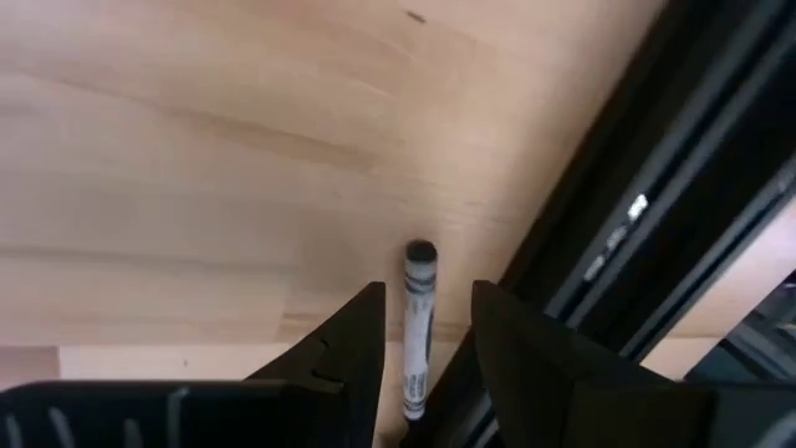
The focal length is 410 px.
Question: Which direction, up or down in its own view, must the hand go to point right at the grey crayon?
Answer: down

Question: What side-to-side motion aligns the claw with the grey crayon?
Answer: left 0.4 centimeters

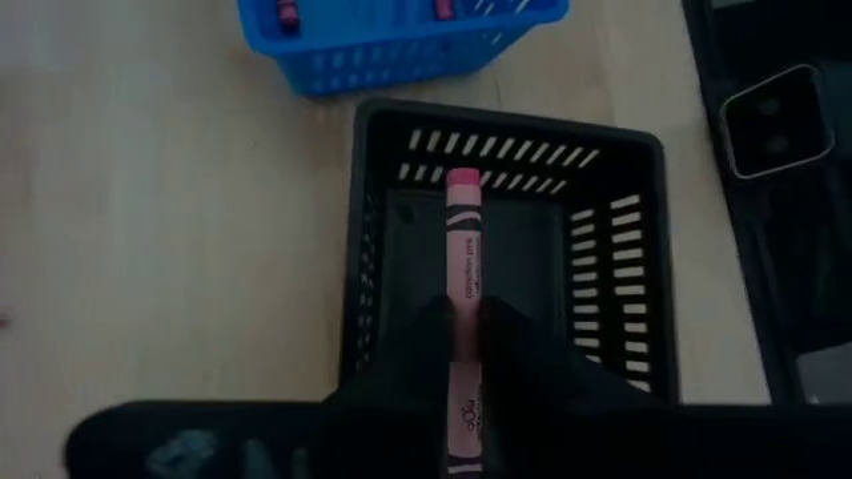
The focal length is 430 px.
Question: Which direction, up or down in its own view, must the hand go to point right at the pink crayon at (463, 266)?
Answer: up

